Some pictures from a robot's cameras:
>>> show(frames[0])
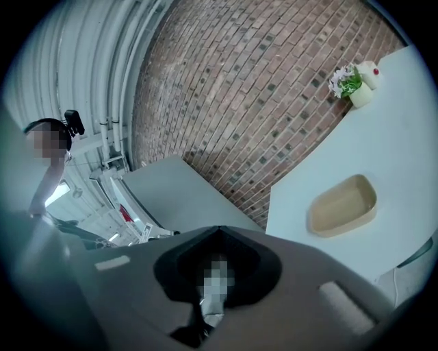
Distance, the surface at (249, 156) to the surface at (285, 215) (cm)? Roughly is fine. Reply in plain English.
Roughly 41 cm in a straight line.

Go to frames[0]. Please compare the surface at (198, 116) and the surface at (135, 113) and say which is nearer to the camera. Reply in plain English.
The surface at (198, 116) is in front.

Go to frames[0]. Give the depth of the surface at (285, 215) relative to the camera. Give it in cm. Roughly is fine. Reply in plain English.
It's 35 cm away.

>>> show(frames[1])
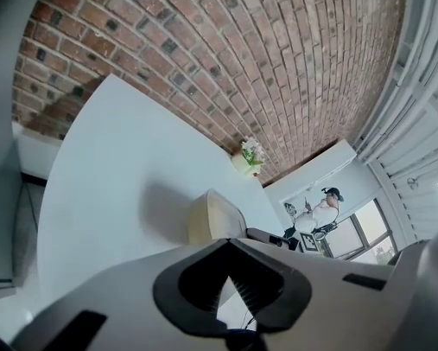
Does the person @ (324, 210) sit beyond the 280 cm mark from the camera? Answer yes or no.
no

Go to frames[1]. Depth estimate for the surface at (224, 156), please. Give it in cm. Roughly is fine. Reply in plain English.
Its depth is about 68 cm.

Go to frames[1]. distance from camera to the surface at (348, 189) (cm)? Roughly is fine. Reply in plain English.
About 172 cm from the camera.

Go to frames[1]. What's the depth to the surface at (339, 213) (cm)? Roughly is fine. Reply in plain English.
Around 174 cm.

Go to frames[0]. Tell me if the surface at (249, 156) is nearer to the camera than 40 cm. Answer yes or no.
no

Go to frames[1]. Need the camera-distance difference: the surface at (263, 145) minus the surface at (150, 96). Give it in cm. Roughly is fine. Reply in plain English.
by 48 cm

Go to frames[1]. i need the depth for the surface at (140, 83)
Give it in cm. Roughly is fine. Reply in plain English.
Its depth is about 34 cm.

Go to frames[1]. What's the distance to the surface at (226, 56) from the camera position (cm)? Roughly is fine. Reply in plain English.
The camera is 35 cm from the surface at (226, 56).

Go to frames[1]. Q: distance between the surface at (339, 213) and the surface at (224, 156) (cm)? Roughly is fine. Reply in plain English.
Around 251 cm.

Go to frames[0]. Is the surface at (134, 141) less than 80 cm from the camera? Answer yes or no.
no

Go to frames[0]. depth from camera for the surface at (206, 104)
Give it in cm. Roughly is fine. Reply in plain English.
It's about 61 cm away.

